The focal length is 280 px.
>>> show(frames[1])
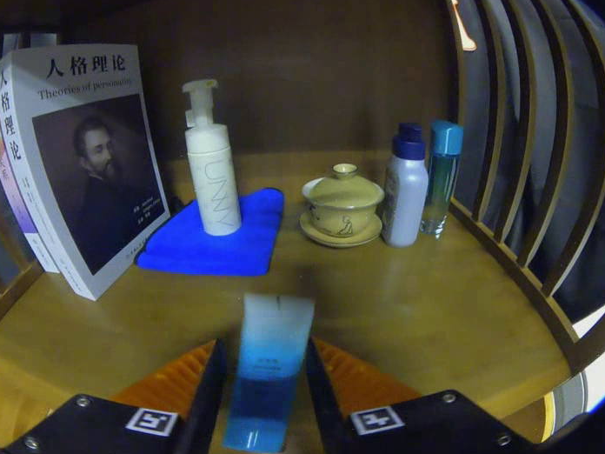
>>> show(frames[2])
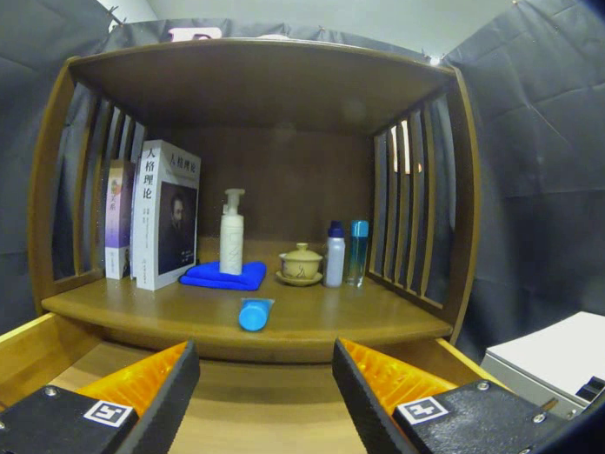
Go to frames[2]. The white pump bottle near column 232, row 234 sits 20 in from the camera.
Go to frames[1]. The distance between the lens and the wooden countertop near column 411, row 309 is 8 in.
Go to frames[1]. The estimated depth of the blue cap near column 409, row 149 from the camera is 10 in.
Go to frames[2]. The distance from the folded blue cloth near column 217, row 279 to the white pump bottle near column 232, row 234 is 4 in.
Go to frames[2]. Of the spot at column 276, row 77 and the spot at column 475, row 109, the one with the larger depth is the spot at column 475, row 109.
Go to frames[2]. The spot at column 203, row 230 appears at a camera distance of 24 in.
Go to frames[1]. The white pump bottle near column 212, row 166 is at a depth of 10 in.
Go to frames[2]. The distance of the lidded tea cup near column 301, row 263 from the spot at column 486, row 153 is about 42 in.
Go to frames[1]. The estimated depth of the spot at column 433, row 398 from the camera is 3 in.
